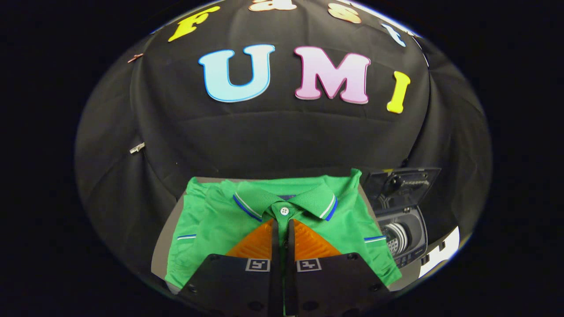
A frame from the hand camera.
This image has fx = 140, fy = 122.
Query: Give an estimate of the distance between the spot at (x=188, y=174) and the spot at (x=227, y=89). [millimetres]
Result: Approx. 651 millimetres
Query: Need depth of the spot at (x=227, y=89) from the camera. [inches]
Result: Approx. 19.4 inches
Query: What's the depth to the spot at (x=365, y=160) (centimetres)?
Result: Approx. 84.4 centimetres
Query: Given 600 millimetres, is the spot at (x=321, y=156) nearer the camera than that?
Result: No
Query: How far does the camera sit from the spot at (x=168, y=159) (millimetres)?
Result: Approx. 678 millimetres
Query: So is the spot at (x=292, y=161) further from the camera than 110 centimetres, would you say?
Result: No
